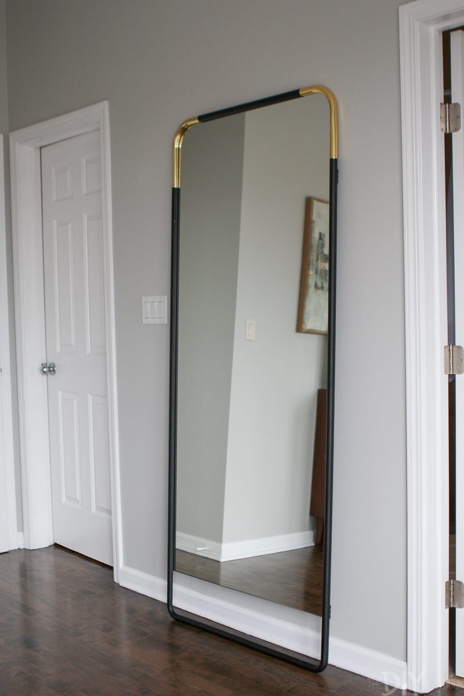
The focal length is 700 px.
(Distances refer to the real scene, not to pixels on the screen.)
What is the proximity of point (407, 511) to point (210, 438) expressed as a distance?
0.85 m

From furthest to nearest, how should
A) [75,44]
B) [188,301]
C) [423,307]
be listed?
[75,44] → [188,301] → [423,307]

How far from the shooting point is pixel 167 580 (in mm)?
2941

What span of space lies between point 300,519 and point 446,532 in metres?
0.49

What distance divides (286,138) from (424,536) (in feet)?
4.61

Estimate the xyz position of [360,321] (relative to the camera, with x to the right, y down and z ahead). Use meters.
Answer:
(0.42, -0.09, 2.31)

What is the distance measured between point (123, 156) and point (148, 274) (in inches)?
22.1

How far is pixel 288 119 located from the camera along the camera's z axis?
2.43 meters

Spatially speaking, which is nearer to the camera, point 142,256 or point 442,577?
point 442,577

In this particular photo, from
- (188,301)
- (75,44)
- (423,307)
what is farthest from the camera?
(75,44)

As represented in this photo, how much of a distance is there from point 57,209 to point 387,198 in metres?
2.07

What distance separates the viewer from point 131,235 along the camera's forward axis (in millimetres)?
3109

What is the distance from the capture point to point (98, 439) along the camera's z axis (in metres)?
3.52

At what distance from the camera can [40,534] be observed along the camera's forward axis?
3.80m

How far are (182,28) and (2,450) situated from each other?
7.61ft

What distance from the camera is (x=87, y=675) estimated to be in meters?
2.35

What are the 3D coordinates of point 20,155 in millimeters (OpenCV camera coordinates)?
(-1136, -1033, 3742)

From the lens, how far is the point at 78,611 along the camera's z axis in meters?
2.91

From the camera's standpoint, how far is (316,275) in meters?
2.37

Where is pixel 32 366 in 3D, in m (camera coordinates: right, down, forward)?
(-1.08, 0.10, 3.79)

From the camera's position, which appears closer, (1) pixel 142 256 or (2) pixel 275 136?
(2) pixel 275 136

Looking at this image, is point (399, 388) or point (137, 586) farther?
point (137, 586)

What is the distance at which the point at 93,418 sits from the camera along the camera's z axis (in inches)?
139
